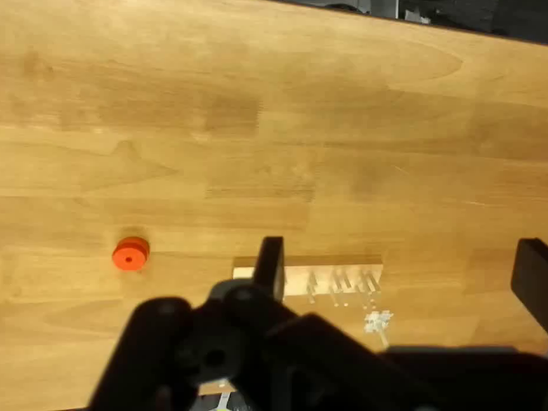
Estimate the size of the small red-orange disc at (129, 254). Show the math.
Actual span ≈ 3.8 cm
Endpoints: (113, 254), (148, 254)
Span in the image = 148 - 113 = 35 px
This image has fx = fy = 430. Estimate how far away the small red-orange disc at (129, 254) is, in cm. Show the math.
Distance = focal length * actual span / span in the image = 430 * 3.8 / 35 = 46.7 cm
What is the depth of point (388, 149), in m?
0.533
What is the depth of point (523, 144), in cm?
57.9
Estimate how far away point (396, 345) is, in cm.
75.3
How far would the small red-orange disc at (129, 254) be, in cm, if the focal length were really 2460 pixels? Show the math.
Distance = focal length * actual span / span in the image = 2460 * 3.8 / 35 = 267.1 cm
